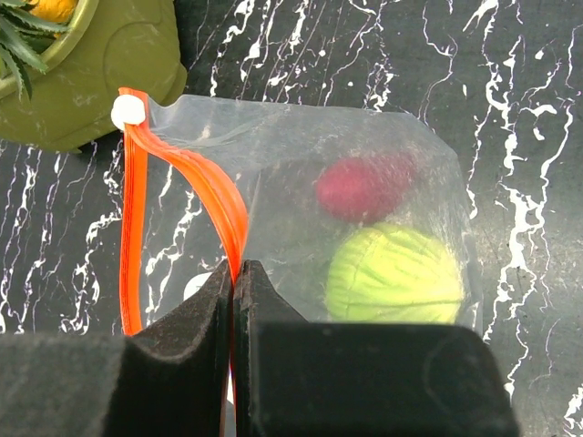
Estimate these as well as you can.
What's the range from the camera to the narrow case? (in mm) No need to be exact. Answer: not visible
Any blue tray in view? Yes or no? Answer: no
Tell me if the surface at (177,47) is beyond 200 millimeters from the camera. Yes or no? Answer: yes
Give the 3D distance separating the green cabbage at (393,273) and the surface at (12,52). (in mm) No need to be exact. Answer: ~359 millimeters
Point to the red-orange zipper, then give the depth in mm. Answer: (190,168), 150 millimeters
